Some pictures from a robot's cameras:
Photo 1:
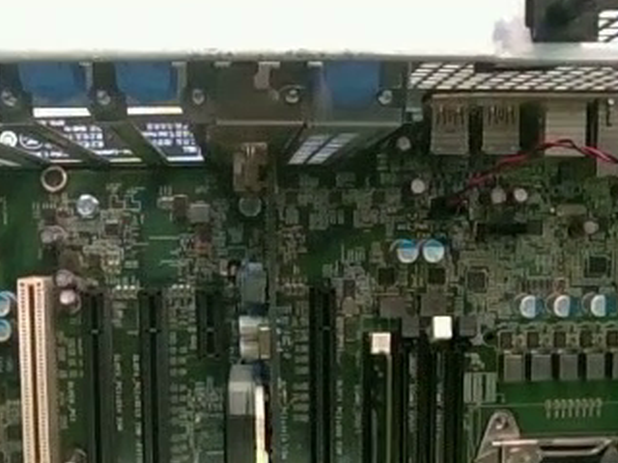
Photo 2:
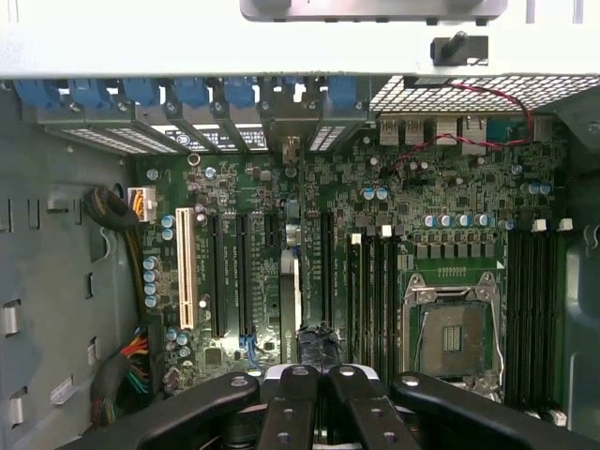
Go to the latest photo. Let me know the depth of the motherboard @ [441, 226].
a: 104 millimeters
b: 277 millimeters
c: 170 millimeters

b

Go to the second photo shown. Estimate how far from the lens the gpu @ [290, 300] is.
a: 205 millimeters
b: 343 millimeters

a

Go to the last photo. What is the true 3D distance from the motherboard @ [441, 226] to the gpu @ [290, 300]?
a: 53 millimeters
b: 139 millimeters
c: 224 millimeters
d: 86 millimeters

b

